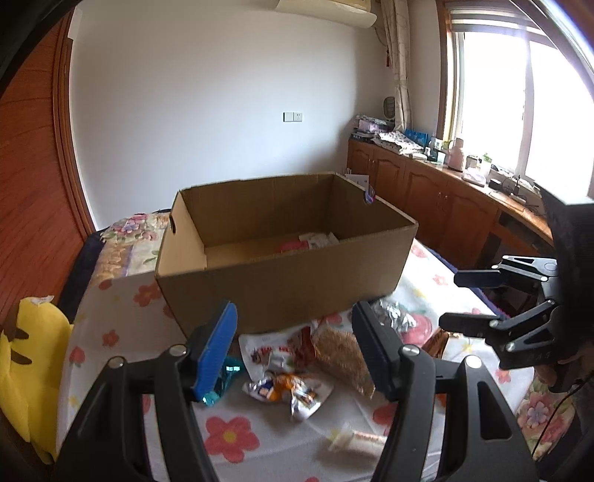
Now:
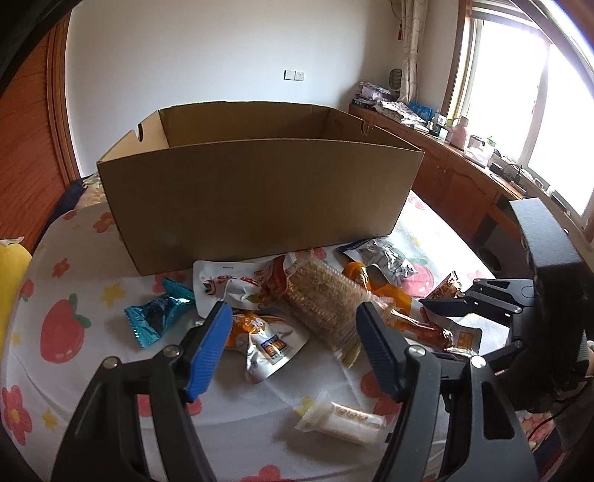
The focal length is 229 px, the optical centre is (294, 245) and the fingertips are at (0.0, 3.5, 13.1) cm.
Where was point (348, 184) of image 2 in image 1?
[357, 268]
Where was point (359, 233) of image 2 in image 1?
[367, 297]
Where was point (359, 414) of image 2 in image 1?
[372, 437]
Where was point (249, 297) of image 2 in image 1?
[287, 363]
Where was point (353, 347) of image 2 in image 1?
[370, 386]
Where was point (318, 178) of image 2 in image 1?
[333, 270]
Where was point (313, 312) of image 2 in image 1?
[338, 365]
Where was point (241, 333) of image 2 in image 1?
[285, 390]
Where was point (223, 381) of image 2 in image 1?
[274, 424]
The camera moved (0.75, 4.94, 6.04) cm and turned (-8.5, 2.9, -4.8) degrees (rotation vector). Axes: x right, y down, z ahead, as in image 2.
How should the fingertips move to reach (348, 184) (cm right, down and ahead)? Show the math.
Same point in image 1: (357, 268)
Lens distortion: too large to triangulate
Estimated depth ≈ 20.1 cm
Right of the camera ≈ 5.0 cm
Down from the camera ≈ -5.7 cm
From the fingertips = (right, down, depth) − fingertips = (5.0, -5.7, 20.1) − (0.0, 3.5, 13.1) = (5.0, -9.2, 7.0) cm
Between the fingers? no
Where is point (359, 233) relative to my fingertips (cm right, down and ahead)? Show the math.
Same point in image 1: (367, 297)
Lens distortion: too large to triangulate
Estimated depth ≈ 26.0 cm
Right of the camera ≈ 7.5 cm
Down from the camera ≈ -1.5 cm
From the fingertips = (right, down, depth) − fingertips = (7.5, -1.5, 26.0) − (0.0, 3.5, 13.1) = (7.5, -5.0, 12.9) cm
Between the fingers? no
